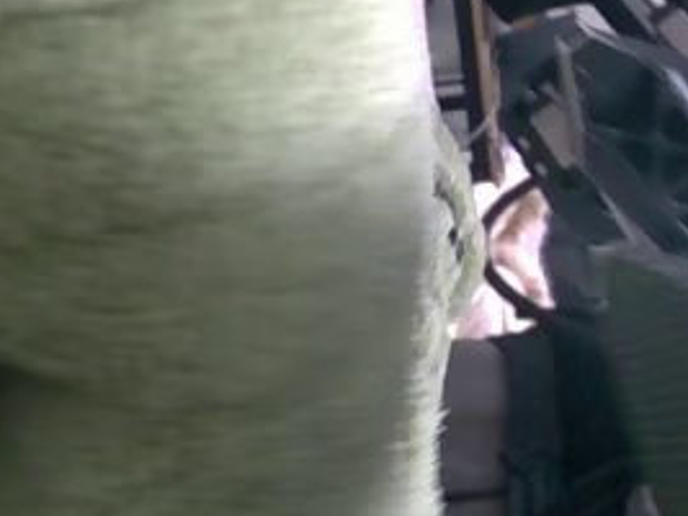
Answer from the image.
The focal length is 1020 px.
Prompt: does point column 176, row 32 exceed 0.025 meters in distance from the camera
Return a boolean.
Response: True

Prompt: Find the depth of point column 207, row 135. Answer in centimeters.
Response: I'd estimate 6.2 centimeters.

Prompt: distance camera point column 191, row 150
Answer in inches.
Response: Point column 191, row 150 sits about 2.4 inches away.

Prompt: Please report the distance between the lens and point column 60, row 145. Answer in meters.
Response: Close to 0.061 meters.

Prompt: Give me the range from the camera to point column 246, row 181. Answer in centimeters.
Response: Depth: 6.5 centimeters.

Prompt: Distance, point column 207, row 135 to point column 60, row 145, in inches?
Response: Estimated: 0.4 inches.

